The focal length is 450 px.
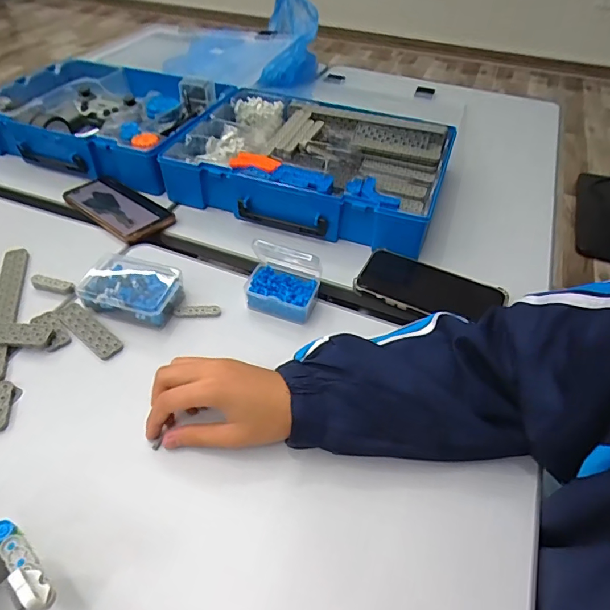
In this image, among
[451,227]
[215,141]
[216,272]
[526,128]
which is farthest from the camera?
[451,227]

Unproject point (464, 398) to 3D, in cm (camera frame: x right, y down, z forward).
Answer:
(13.1, 7.7, 37.4)

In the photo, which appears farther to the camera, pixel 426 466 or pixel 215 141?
pixel 215 141

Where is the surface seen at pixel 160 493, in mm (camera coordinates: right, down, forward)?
(-115, 150, 361)

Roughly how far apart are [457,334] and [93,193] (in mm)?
518

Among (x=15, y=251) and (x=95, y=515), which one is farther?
(x=15, y=251)

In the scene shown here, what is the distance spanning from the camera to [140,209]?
23.78 inches

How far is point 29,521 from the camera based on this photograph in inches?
13.55

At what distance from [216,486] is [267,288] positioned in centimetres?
21.1

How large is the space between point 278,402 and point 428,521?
149mm

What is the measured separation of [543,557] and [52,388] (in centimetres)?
43.3

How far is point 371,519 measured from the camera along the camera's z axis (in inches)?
14.01

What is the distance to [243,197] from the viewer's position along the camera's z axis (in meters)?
0.59

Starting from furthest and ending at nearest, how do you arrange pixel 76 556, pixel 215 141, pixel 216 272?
pixel 215 141
pixel 216 272
pixel 76 556

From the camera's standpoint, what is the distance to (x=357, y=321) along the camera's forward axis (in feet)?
1.64

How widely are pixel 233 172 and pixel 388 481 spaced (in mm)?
407

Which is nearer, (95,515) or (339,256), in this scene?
(95,515)

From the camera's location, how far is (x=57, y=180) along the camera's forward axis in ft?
2.22

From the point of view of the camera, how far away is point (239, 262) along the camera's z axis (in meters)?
0.58

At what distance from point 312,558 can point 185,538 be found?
9.6 cm

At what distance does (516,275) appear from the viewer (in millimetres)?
1585

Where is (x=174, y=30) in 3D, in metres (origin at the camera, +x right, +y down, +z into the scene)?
(-0.286, -0.602, 0.995)

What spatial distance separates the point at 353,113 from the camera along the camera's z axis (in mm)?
710
